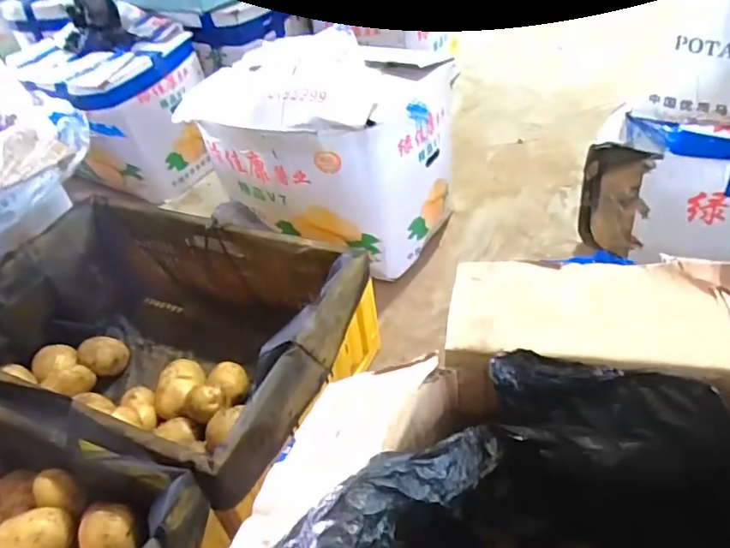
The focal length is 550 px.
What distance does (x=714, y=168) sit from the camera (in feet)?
2.573

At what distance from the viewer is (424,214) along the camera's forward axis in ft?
3.431

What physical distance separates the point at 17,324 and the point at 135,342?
0.189 metres

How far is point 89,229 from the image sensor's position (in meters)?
1.023

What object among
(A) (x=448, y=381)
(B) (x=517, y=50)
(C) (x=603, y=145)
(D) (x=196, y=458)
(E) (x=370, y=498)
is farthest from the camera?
(B) (x=517, y=50)

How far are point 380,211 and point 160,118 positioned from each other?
0.641 meters

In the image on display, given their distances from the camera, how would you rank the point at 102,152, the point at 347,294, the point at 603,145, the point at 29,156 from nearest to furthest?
1. the point at 347,294
2. the point at 603,145
3. the point at 29,156
4. the point at 102,152

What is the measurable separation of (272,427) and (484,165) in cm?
91.8

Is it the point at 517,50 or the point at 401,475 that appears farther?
the point at 517,50

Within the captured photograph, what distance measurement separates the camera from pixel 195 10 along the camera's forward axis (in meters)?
1.334

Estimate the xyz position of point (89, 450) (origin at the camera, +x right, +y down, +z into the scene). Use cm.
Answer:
(-30.9, 19.8, 61.3)

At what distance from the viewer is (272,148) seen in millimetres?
941

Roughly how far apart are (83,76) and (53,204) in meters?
0.319

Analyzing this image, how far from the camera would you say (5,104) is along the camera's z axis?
3.785 ft

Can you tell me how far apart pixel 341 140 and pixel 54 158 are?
0.518 metres

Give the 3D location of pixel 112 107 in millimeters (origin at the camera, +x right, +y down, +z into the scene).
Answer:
(-563, -372, 1218)

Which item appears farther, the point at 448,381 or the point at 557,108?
the point at 557,108

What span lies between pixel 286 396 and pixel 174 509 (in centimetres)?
18.8

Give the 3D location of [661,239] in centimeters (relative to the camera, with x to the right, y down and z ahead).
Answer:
(46.3, -5.4, 85.2)

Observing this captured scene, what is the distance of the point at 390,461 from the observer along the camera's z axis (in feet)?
1.409

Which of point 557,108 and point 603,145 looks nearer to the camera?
point 603,145

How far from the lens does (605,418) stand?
0.479 meters

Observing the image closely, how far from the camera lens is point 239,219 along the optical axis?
93.3cm
